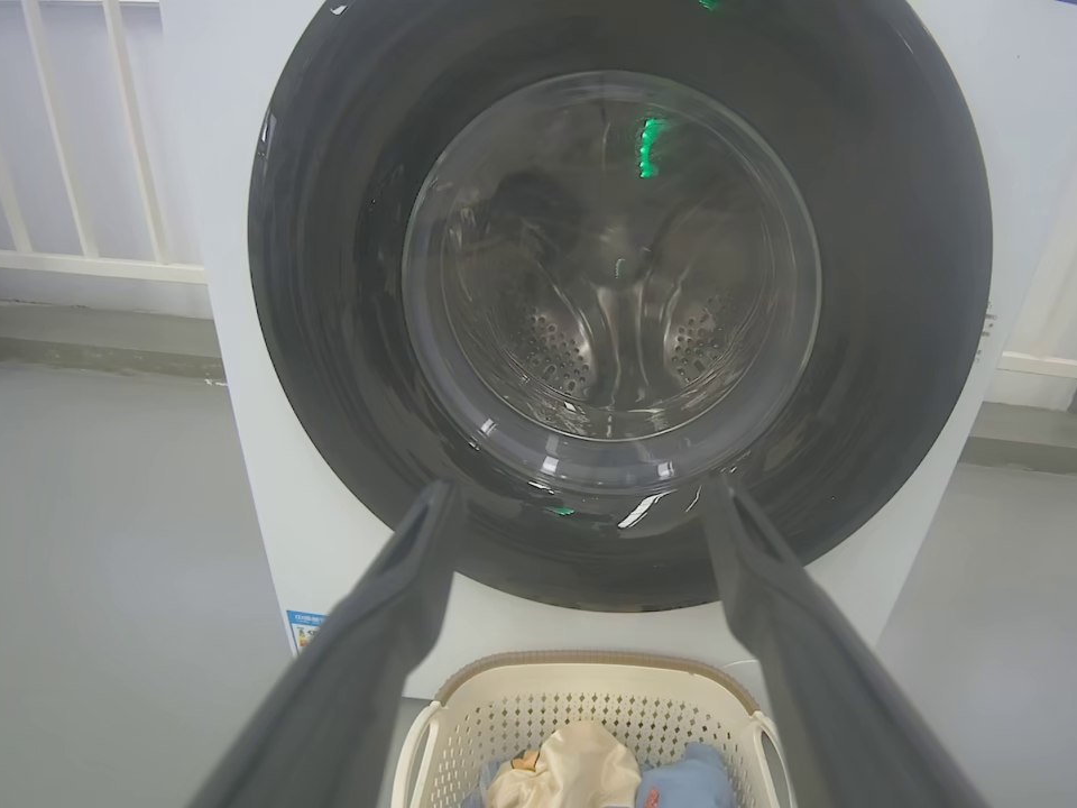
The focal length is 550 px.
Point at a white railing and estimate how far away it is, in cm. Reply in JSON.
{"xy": [92, 267], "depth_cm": 128.6}
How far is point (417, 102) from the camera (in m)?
0.33
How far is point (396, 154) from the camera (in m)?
0.35
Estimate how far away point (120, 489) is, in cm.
91.9
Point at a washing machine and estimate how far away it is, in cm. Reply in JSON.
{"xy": [626, 237], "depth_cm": 40.7}
